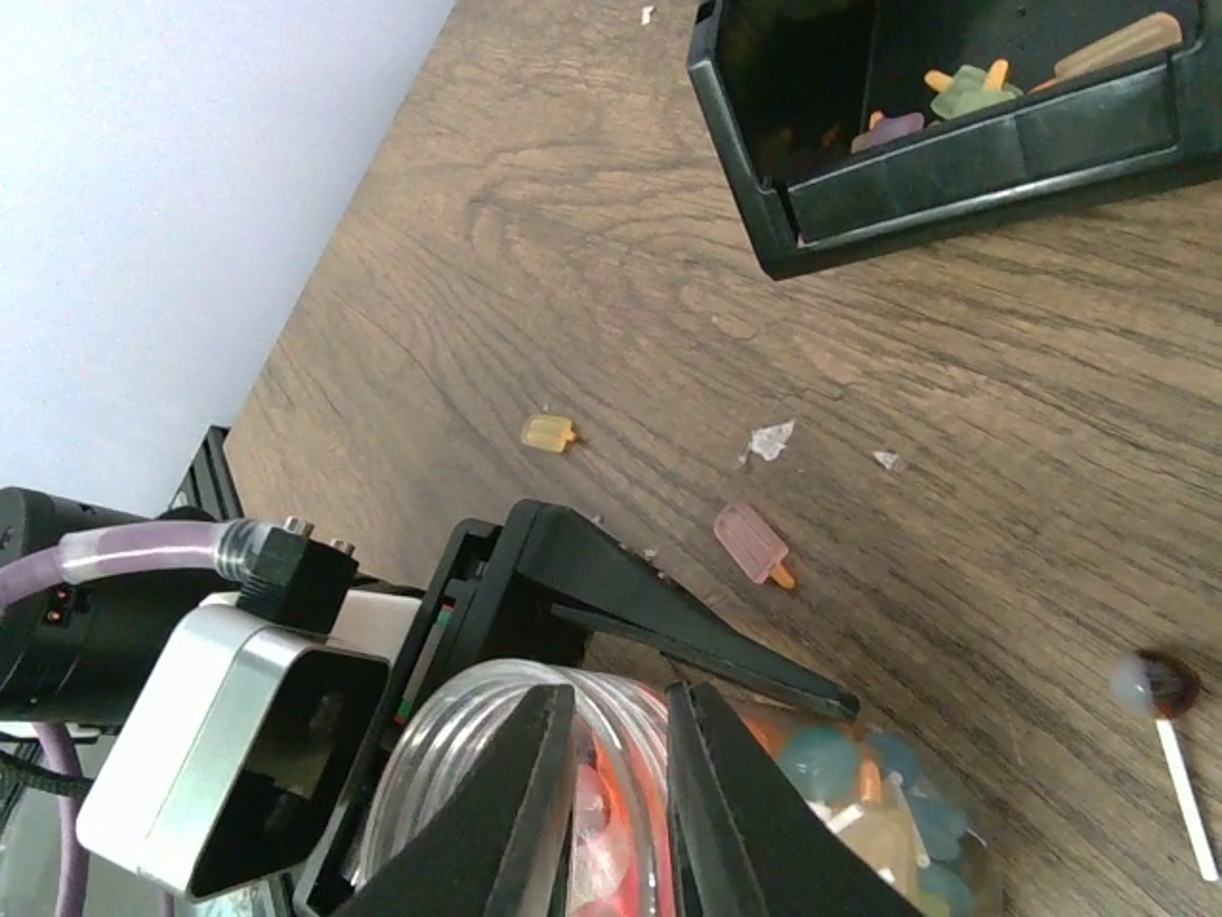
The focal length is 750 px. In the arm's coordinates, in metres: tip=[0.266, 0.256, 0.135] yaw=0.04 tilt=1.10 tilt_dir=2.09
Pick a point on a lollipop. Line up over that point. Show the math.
Lollipop: at (1152, 682)
Going straight down, the gripper lands at: (873, 767)
Gap right in the picture ~ 0.046 m
Gap up in the picture ~ 0.016 m
Picture right, in the arm's axes = (cos(yaw), sin(yaw)) = (cos(0.04), sin(0.04)) = (0.999, 0.040)
Picture up, in the arm's axes = (-sin(yaw), cos(yaw)) = (-0.040, 0.999)
Move = gap right * picture right + gap up * picture up = 0.046 * (0.999, 0.040) + 0.016 * (-0.040, 0.999) = (0.045, 0.018) m
New position = tip + move = (0.266, 0.256) + (0.045, 0.018) = (0.311, 0.274) m
Length of the move = sqrt(0.045**2 + 0.018**2) = 0.048 m
Lined up before the move (within 0.02 m)? 0.048 >= 0.02, so no
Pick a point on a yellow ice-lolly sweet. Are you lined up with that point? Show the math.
Yellow ice-lolly sweet: at (545, 430)
Going straight down, the gripper lands at: (873, 767)
Gap right in the picture ~ -0.145 m
Gap up in the picture ~ 0.147 m
Picture right, in the arm's axes = (cos(yaw), sin(yaw)) = (cos(0.04), sin(0.04)) = (0.999, 0.040)
Picture up, in the arm's axes = (-sin(yaw), cos(yaw)) = (-0.040, 0.999)
Move = gap right * picture right + gap up * picture up = -0.145 * (0.999, 0.040) + 0.147 * (-0.040, 0.999) = (-0.151, 0.141) m
New position = tip + move = (0.266, 0.256) + (-0.151, 0.141) = (0.115, 0.397) m
Length of the move = sqrt((-0.151)**2 + 0.141**2) = 0.207 m
Lined up (within 0.02 m)? 0.207 >= 0.02, so no
